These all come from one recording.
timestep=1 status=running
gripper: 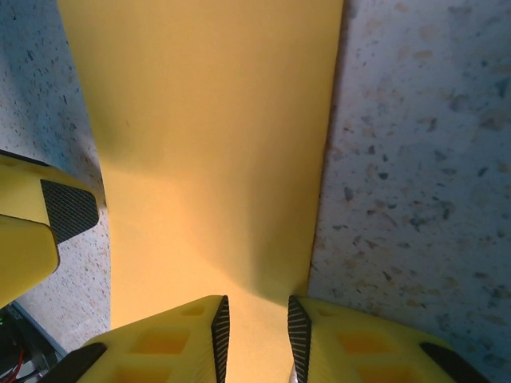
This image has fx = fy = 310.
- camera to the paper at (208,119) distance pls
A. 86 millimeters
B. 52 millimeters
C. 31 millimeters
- A. 86 millimeters
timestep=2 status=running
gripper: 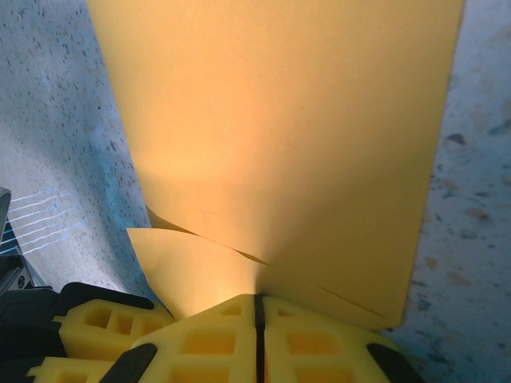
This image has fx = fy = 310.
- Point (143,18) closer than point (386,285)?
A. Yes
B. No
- B. No
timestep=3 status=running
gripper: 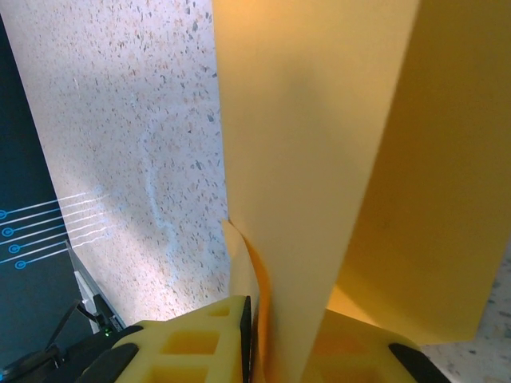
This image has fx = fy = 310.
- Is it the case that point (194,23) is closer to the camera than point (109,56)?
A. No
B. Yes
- B. Yes
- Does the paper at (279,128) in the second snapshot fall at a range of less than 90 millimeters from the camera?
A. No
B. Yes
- B. Yes
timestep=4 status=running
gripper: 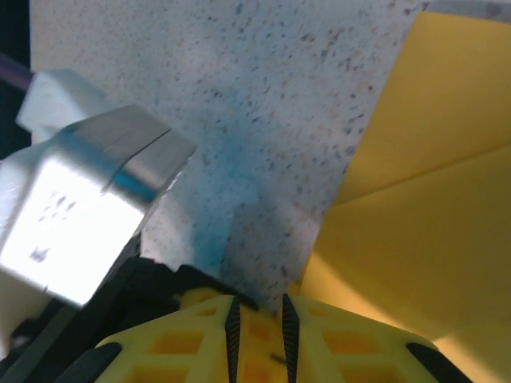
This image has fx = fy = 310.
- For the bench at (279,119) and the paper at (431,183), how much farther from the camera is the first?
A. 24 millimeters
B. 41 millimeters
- B. 41 millimeters
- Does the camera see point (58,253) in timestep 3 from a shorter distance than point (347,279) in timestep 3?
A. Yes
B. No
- B. No
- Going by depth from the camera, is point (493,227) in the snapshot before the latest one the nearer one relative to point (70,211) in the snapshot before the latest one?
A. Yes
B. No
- A. Yes
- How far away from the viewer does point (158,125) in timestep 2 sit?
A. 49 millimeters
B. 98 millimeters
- B. 98 millimeters
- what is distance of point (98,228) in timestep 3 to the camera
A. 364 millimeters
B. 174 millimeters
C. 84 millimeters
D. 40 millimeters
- A. 364 millimeters
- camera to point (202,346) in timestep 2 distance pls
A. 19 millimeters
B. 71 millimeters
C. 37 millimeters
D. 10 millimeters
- B. 71 millimeters
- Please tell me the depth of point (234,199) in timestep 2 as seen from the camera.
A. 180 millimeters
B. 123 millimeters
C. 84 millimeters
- C. 84 millimeters
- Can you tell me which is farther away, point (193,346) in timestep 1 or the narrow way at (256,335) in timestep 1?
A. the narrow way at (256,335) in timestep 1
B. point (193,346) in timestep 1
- A. the narrow way at (256,335) in timestep 1
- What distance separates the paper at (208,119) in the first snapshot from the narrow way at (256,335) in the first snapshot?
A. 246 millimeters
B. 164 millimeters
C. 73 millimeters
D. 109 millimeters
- C. 73 millimeters
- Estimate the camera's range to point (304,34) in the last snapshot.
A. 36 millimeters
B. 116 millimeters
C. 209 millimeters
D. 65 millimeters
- B. 116 millimeters
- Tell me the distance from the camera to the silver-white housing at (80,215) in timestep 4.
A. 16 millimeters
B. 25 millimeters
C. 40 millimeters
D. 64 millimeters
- D. 64 millimeters
